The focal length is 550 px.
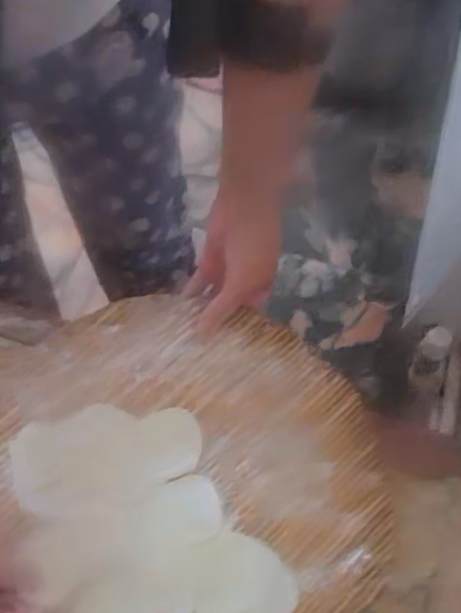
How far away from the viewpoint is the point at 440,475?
0.478 m

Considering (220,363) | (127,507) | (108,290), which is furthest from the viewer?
(108,290)

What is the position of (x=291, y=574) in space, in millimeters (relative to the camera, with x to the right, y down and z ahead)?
(49, 213, 402)

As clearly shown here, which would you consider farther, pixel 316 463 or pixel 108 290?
pixel 108 290

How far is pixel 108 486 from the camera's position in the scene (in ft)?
1.410

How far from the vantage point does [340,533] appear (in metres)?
0.422

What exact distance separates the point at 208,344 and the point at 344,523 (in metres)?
0.193

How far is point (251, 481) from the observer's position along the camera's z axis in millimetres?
438

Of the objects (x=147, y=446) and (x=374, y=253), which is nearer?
(x=147, y=446)

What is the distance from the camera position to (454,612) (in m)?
0.417

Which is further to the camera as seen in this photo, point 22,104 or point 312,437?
point 22,104

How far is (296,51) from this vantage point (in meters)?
0.410

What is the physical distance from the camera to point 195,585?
0.392m

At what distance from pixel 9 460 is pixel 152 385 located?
0.453 ft

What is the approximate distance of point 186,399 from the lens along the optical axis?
471 millimetres

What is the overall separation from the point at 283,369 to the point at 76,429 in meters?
0.189

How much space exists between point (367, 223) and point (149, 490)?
1079mm

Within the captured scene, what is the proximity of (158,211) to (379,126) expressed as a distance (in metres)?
0.918

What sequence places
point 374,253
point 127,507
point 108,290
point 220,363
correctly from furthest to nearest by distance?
point 374,253, point 108,290, point 220,363, point 127,507

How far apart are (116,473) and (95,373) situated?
9.3cm

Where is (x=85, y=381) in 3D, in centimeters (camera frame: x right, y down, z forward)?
(-13.0, 6.8, 47.5)

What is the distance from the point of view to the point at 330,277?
135.9 centimetres

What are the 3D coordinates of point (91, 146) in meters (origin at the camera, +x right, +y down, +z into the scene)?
(-0.150, -0.158, 0.630)
